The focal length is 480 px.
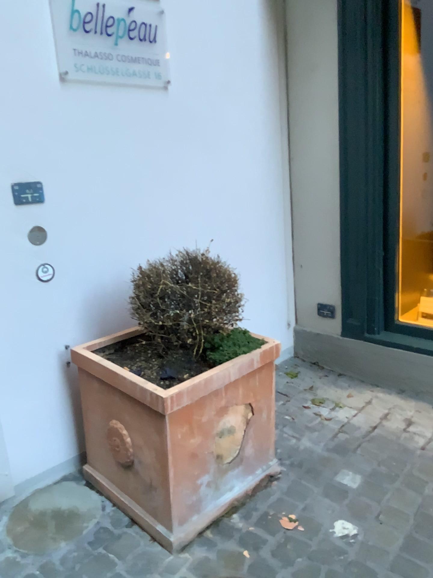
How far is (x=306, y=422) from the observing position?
221cm

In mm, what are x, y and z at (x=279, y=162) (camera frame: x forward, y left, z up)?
(2660, -358, 669)

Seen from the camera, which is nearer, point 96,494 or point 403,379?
point 96,494

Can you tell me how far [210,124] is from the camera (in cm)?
227

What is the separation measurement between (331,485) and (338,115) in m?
1.73

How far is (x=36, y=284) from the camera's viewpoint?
1750mm

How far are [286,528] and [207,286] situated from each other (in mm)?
845

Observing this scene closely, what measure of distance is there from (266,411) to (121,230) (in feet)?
3.05

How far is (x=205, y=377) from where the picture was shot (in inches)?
59.4

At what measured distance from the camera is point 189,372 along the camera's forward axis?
161 cm

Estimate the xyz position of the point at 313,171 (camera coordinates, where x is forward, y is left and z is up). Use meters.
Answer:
(2.61, -0.54, 0.61)

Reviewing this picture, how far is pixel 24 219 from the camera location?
170 centimetres

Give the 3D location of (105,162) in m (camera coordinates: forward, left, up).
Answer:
(1.90, 0.44, 0.48)

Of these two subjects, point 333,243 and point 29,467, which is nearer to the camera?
point 29,467

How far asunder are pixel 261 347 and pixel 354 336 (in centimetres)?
109

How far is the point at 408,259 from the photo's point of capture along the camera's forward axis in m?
2.50

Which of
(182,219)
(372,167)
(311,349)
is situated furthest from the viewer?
(311,349)

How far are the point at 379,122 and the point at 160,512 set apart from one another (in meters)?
1.96

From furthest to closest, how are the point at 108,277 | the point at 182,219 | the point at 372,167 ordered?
the point at 372,167
the point at 182,219
the point at 108,277

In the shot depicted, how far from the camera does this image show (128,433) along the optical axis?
160 cm

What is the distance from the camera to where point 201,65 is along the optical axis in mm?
2189

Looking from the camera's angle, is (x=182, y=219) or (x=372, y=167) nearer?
(x=182, y=219)

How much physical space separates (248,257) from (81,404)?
46.1 inches
